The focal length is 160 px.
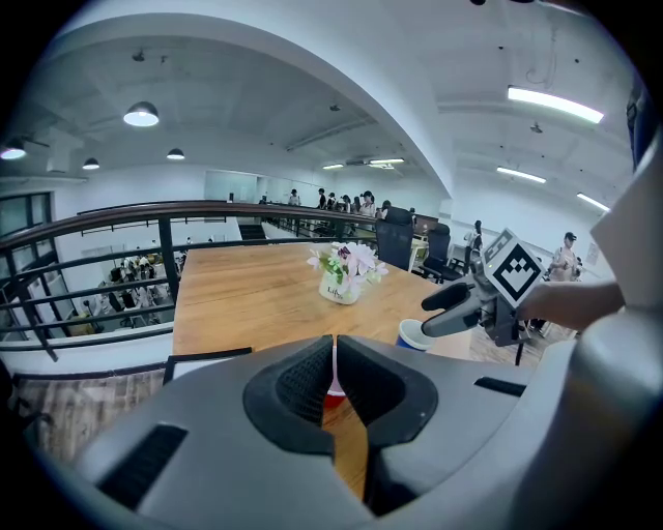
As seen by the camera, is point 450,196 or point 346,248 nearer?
point 346,248

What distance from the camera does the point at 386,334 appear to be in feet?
1.171

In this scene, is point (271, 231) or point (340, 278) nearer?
point (340, 278)

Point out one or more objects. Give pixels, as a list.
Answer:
- red cup [332, 396]

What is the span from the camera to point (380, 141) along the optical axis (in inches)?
149.64

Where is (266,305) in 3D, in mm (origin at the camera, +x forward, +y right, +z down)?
(385, -172, 114)

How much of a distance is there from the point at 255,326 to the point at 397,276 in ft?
2.194

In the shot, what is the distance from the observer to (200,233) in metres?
4.065

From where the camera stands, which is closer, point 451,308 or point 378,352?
point 378,352

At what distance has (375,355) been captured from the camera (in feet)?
0.248

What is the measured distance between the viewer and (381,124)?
1483mm

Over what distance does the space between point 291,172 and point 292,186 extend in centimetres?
58.7

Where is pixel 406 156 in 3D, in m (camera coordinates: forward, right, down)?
(4.197, 2.378, -3.414)

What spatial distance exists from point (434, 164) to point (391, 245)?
7.936 feet

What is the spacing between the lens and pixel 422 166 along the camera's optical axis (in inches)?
97.72

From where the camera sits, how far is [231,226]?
395.1 centimetres

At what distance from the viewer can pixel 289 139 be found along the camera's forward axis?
14.693ft

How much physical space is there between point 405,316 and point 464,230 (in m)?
5.093
